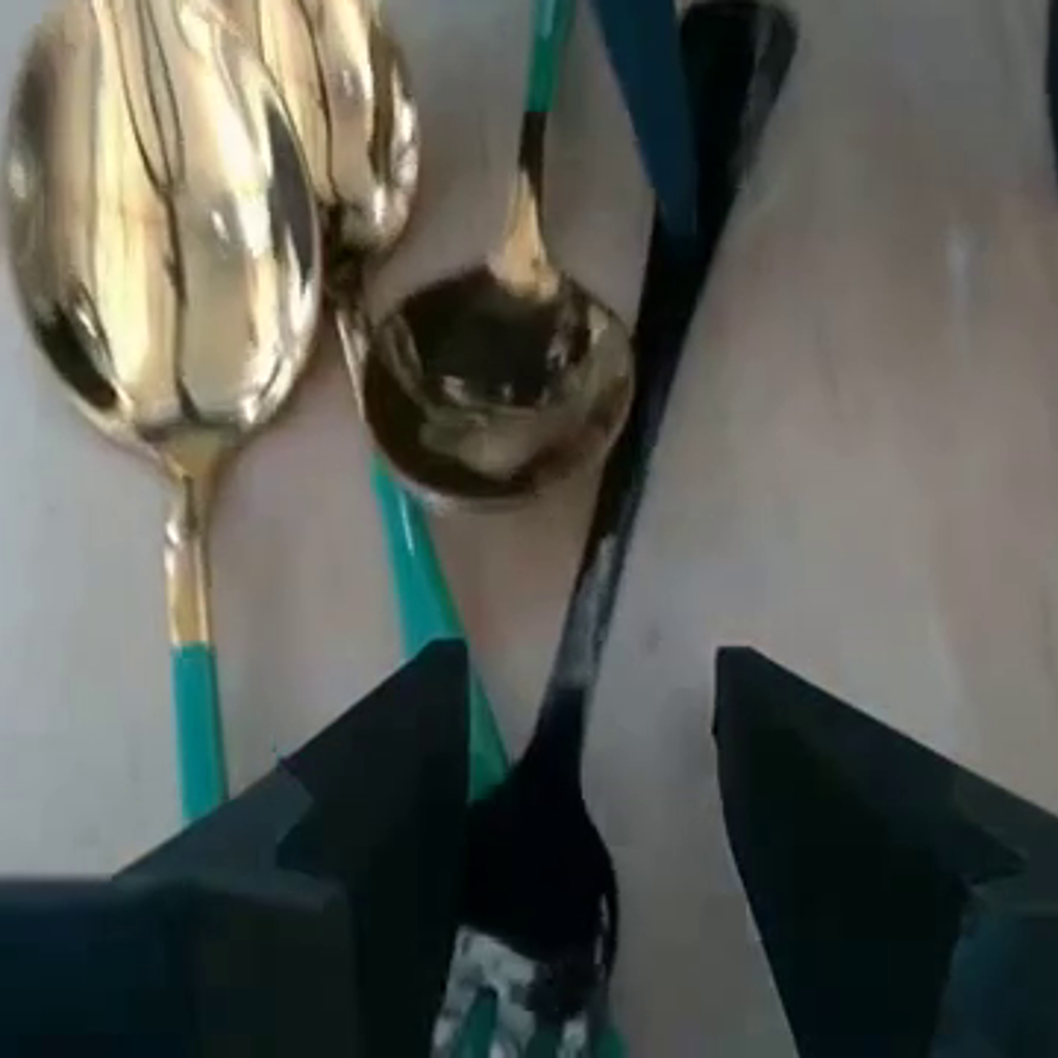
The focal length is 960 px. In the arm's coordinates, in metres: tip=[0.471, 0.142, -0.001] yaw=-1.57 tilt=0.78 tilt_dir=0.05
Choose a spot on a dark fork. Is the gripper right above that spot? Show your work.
Dark fork: pixel (598, 589)
Going straight down, the gripper lands at: (595, 707)
Error right in the picture: about 0.001 m
Error up in the picture: about 0.016 m
Picture right, in the arm's axes = (cos(yaw), sin(yaw)) = (cos(-1.57), sin(-1.57)) = (0.001, -1.000)
Picture up, in the arm's axes = (-sin(yaw), cos(yaw)) = (1.000, 0.001)
Move = error right * picture right + error up * picture up = 0.001 * (0.001, -1.000) + 0.016 * (1.000, 0.001) = (0.016, -0.001) m
Target = tip + move = (0.471, 0.142) + (0.016, -0.001) = (0.487, 0.141) m
Distance to move = sqrt(0.016^2 + (-0.001)^2) = 0.016 m
Lined up (within 0.02 m)? 0.016 < 0.02, so yes
